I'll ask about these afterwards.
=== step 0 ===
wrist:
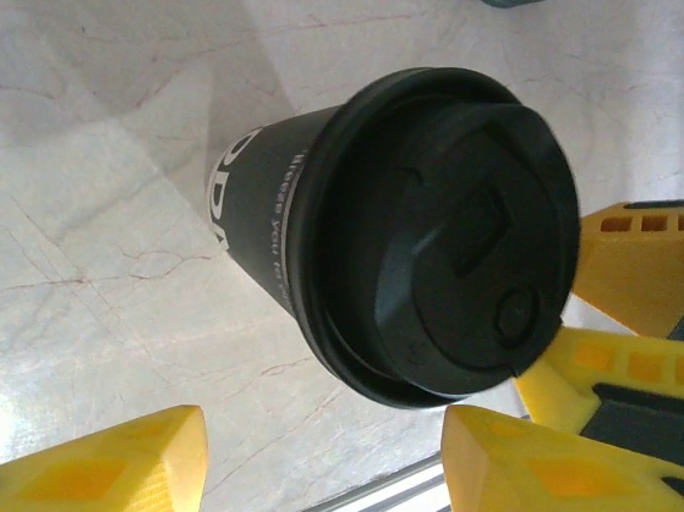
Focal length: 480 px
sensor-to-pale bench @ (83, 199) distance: 7in
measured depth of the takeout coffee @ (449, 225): 4in
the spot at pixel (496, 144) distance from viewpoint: 4in
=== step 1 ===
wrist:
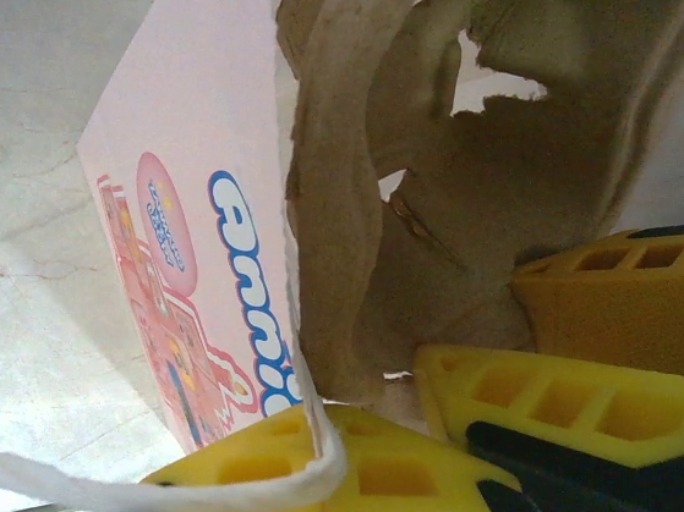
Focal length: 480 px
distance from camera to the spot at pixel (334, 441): 3in
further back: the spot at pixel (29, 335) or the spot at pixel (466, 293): the spot at pixel (29, 335)
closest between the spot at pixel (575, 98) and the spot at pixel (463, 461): the spot at pixel (463, 461)
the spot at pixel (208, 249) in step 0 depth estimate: 8in
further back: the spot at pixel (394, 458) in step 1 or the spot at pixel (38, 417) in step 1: the spot at pixel (38, 417) in step 1
